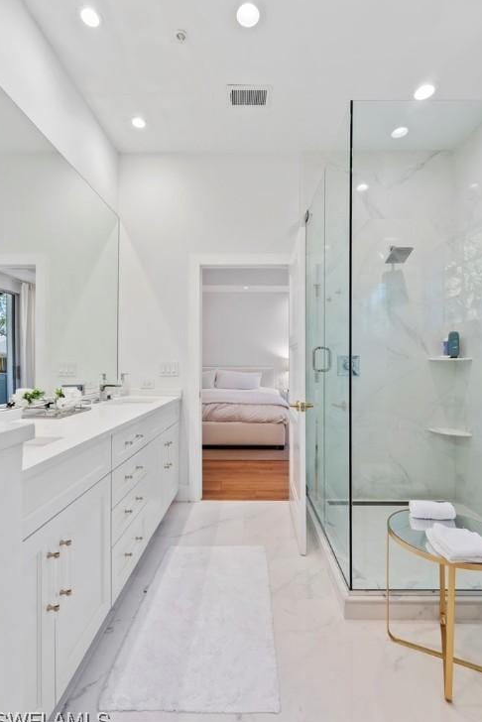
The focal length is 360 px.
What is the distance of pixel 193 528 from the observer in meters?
2.54

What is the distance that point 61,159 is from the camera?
2146mm

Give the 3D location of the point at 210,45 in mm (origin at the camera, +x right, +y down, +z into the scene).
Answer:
(-164, -1717, 1986)

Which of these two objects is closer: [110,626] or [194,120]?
[110,626]

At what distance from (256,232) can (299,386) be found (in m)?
1.39

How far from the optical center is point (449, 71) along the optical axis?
2.16 metres

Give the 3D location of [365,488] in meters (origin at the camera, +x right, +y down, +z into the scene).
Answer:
(0.83, 0.85, 2.43)

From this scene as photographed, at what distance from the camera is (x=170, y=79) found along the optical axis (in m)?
2.23

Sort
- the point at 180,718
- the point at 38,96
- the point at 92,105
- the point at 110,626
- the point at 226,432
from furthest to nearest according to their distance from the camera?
the point at 226,432 → the point at 92,105 → the point at 38,96 → the point at 110,626 → the point at 180,718

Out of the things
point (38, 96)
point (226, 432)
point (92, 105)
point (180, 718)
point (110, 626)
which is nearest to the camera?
point (180, 718)

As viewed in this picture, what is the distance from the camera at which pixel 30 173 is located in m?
1.80

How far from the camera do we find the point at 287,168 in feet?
9.91

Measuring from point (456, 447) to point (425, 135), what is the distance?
2081mm

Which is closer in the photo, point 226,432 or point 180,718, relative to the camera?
point 180,718

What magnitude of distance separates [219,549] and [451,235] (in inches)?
103

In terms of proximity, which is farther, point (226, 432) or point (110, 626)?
point (226, 432)

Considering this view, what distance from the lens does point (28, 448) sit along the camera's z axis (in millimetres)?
1232

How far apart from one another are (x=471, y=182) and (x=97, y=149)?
8.52 feet

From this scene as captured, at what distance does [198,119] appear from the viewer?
2.60 m

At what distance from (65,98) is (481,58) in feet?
7.91

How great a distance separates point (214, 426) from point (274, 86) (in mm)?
3463

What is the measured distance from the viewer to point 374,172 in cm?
240

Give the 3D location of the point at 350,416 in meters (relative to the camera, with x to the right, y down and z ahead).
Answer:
(0.58, 0.29, 1.92)
